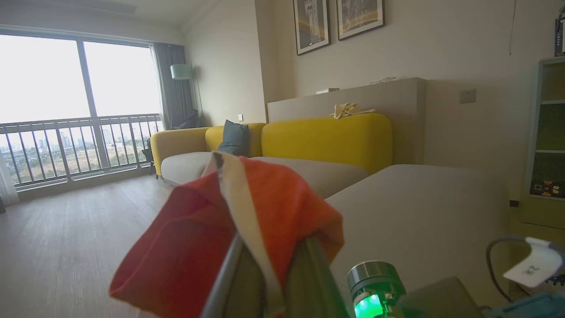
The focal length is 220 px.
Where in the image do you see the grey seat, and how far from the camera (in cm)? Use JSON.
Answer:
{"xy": [419, 207], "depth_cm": 66.8}

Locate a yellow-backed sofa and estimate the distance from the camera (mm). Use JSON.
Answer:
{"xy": [326, 137], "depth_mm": 1505}

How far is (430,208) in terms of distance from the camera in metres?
0.652

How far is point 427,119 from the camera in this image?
1.522m

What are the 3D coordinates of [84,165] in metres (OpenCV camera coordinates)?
(-2.583, 0.176, 2.762)

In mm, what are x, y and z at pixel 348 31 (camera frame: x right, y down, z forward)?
(575, -1041, 1843)

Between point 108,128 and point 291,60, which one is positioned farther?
point 108,128

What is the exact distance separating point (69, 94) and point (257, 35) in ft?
8.114

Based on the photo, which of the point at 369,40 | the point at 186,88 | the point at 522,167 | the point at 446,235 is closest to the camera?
the point at 446,235

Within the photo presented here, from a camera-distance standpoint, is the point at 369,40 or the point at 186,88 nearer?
the point at 369,40

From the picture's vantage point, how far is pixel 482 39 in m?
1.245

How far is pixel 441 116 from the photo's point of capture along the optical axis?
145.7 cm

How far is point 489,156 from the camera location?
4.273 feet

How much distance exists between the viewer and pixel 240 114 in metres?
2.685

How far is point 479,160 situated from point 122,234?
7.848 ft

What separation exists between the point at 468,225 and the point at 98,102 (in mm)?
3800

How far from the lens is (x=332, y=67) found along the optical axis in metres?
2.011

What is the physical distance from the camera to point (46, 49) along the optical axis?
7.933ft

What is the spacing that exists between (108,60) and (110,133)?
0.996 meters

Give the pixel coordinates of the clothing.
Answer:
(190, 247)
